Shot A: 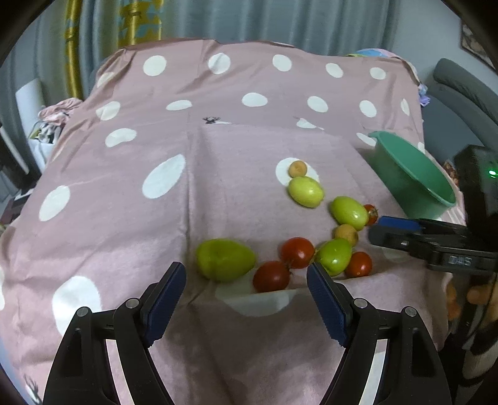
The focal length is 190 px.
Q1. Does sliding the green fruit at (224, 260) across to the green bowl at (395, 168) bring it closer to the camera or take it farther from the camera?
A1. farther

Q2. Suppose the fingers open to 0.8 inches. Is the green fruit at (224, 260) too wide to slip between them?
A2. yes

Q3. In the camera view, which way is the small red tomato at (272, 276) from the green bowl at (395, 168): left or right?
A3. left

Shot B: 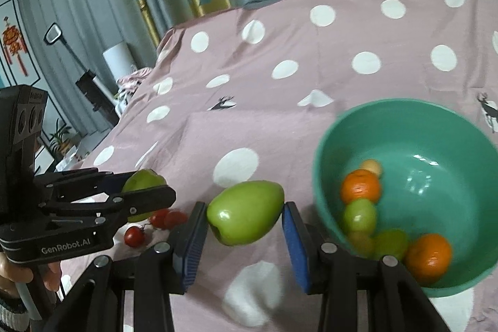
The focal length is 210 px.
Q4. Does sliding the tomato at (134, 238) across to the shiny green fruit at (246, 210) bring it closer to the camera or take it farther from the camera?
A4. closer

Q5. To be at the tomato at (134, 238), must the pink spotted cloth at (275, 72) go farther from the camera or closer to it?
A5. closer

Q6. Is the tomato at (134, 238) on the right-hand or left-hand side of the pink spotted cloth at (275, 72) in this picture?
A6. left

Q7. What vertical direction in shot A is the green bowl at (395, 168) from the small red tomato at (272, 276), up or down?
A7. up

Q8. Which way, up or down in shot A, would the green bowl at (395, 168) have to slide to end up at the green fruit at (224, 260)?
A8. down

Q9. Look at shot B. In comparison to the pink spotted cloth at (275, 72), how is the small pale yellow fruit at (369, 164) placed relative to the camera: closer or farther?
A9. closer

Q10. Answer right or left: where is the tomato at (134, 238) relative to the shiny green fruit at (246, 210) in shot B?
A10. left

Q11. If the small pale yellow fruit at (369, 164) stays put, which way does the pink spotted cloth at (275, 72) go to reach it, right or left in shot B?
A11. right

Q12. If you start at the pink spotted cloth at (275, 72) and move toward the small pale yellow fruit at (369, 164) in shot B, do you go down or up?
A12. down

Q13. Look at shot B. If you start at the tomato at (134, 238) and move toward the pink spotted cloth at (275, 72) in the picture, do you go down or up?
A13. up

